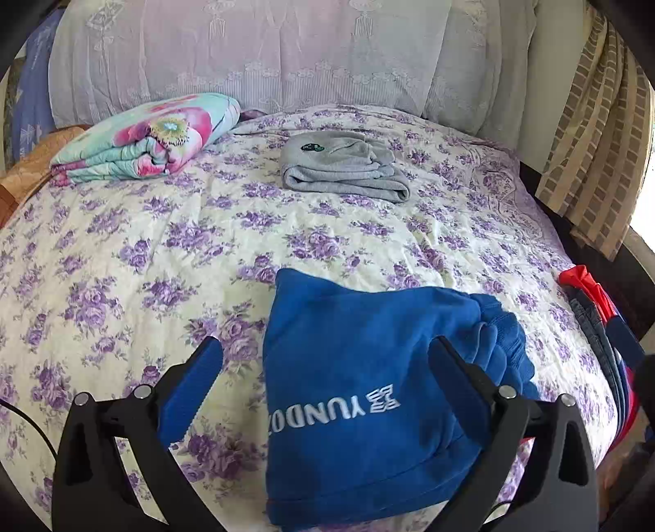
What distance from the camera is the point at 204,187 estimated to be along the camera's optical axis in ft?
1.228

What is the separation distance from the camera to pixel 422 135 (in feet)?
2.087

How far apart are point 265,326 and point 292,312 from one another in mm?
31

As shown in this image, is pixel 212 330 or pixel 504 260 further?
pixel 504 260

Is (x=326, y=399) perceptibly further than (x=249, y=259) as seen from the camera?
No

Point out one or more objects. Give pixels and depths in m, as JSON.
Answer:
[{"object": "bed", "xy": [164, 254], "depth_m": 0.248}, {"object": "folded blue pants", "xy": [368, 393], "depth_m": 0.133}]

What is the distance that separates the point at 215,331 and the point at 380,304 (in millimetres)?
138

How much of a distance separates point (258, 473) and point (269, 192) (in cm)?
38.7

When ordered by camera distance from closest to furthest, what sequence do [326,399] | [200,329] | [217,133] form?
1. [326,399]
2. [200,329]
3. [217,133]

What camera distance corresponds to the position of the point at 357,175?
0.430 m

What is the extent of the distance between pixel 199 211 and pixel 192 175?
140 millimetres

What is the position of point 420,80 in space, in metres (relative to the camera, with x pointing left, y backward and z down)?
(-0.294, -0.576, -0.583)

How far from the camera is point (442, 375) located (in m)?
0.090

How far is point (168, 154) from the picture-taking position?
36.5 cm

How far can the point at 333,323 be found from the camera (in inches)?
6.89

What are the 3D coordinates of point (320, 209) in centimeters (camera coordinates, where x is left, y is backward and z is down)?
(0.7, -37.7, -9.1)

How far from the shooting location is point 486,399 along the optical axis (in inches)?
2.39

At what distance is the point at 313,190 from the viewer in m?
0.426
